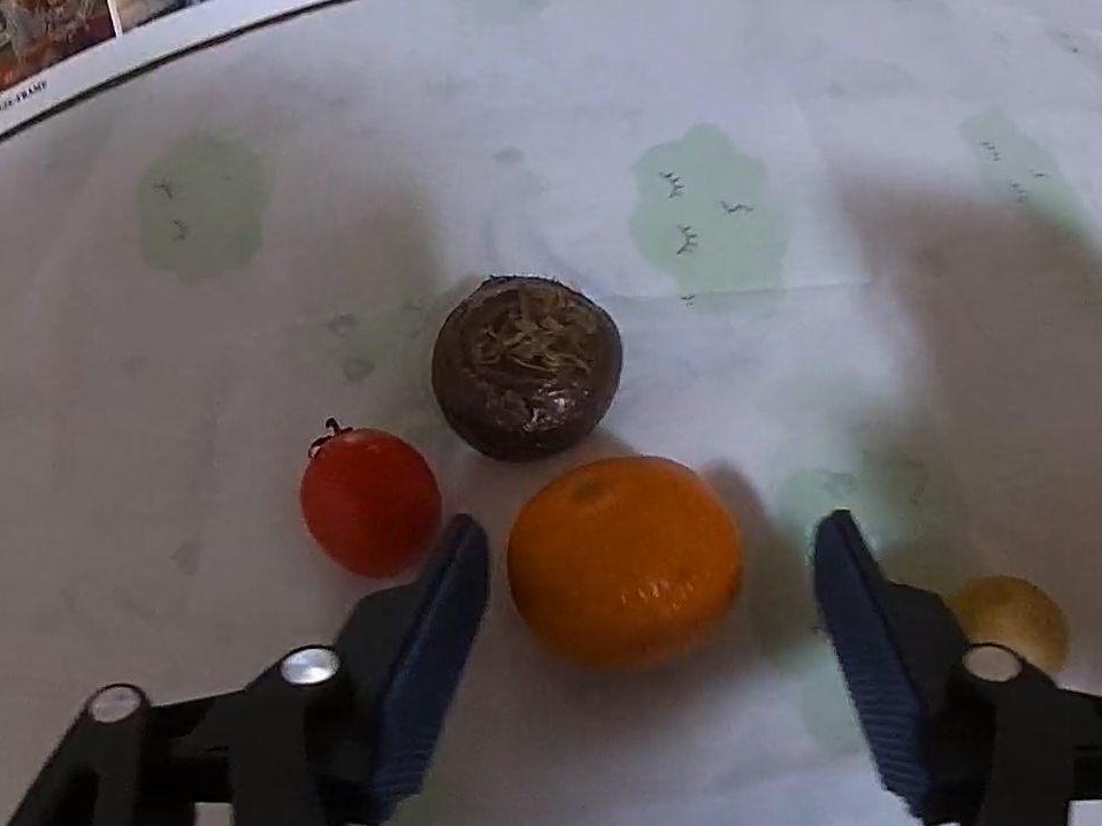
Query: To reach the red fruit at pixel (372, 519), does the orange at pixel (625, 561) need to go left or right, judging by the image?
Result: left
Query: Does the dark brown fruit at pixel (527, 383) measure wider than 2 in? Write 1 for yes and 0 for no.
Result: 0
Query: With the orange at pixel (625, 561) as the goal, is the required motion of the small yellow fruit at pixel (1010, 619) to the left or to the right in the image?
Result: left
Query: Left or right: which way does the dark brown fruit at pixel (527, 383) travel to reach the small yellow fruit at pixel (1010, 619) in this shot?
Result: right
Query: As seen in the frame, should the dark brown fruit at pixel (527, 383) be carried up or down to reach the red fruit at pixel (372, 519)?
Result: down
